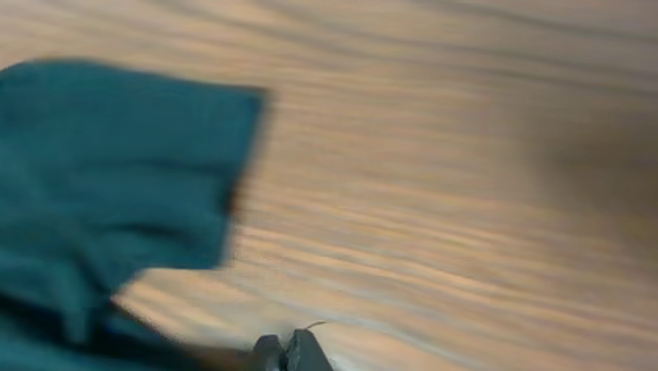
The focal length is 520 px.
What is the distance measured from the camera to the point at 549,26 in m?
0.28

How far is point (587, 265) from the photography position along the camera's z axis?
0.25m

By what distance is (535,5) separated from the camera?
0.29 meters

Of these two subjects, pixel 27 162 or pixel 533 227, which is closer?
pixel 533 227

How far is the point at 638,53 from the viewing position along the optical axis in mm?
269

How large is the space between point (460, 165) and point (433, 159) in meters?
0.01

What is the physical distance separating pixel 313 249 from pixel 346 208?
28mm

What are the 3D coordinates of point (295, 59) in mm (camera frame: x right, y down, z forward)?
(-21, -76, 308)

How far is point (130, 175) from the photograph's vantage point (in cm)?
31.3

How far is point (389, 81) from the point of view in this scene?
29.2 centimetres

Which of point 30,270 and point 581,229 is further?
point 30,270

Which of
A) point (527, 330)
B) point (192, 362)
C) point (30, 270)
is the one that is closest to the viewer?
point (527, 330)

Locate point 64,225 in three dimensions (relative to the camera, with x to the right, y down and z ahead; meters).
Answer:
(-0.169, 0.026, 0.314)

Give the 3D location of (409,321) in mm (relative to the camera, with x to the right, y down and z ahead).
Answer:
(39, 67, 259)

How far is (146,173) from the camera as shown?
31.1 cm

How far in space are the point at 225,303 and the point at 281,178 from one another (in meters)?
0.08

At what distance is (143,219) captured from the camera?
30.3 centimetres

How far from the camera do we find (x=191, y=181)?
303 millimetres

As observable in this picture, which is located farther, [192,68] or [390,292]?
[192,68]

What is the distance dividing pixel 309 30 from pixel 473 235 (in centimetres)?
15.2

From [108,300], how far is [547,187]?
24.9 centimetres

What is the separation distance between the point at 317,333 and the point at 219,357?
56 millimetres

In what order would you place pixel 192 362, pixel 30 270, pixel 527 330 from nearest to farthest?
pixel 527 330 → pixel 192 362 → pixel 30 270
